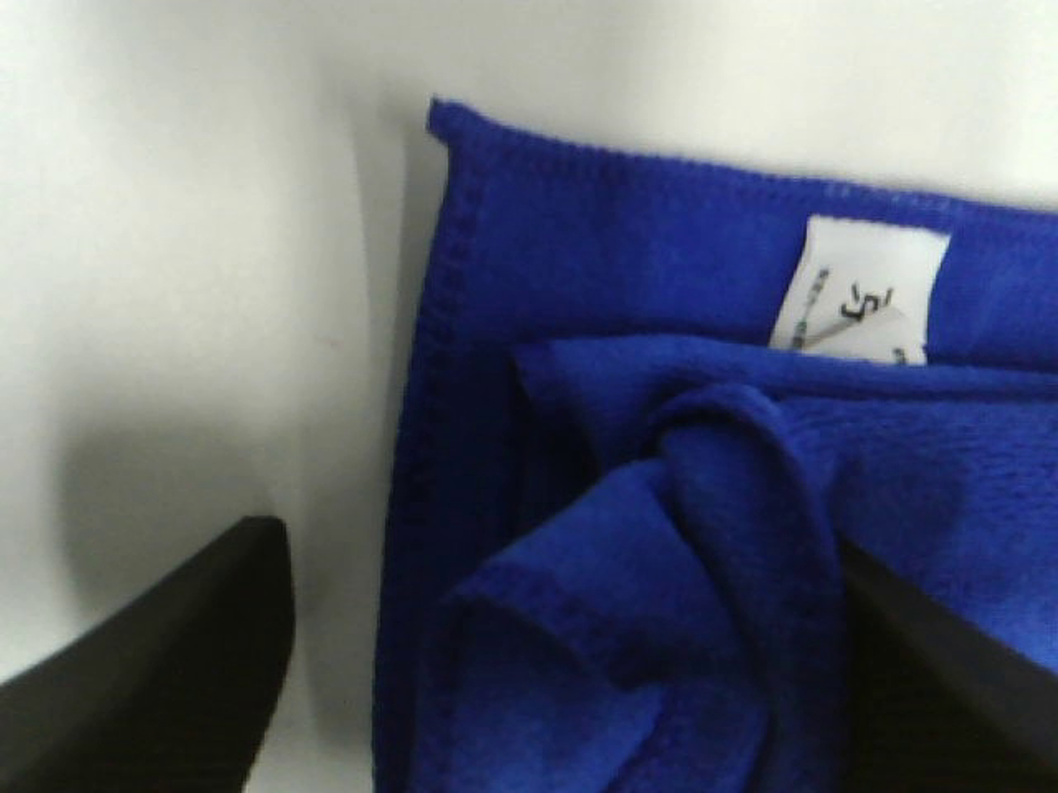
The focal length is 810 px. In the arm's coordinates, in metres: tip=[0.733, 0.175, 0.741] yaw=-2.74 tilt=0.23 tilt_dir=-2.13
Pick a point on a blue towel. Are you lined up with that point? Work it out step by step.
Blue towel: pixel (630, 483)
Spot straight below the gripper: (525, 574)
Offset right in the picture ≈ 0.009 m
Offset up in the picture ≈ 0.021 m
Picture right, in the arm's axes = (cos(yaw), sin(yaw)) = (cos(-2.74), sin(-2.74)) = (-0.920, -0.391)
Picture up, in the arm's axes = (-sin(yaw), cos(yaw)) = (0.391, -0.920)
Move = offset right × picture right + offset up × picture up = 0.009 × (-0.920, -0.391) + 0.021 × (0.391, -0.920) = (0.000, -0.023) m
New position = tip + move = (0.733, 0.175) + (0.000, -0.023) = (0.733, 0.152) m
Length of the move = √(0.000² + (-0.023)²) = 0.023 m
Lined up (within 0.02 m)? 0.023 ≥ 0.02, so no
